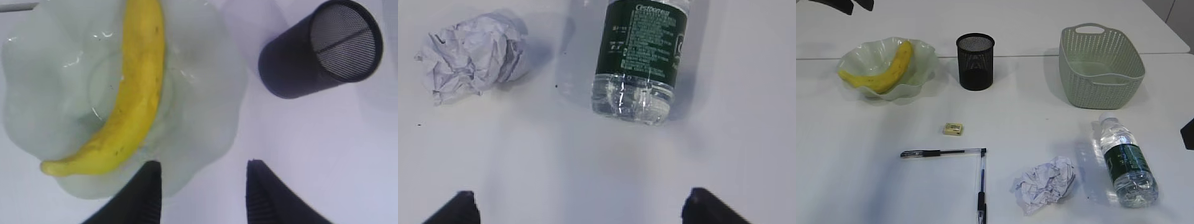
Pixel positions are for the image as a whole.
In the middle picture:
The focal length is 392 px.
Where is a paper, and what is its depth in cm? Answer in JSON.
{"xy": [473, 57], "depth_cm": 28.9}
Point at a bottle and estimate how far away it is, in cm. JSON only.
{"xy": [644, 37], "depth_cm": 26.8}
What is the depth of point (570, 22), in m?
0.34
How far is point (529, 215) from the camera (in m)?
0.33
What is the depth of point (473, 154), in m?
0.34
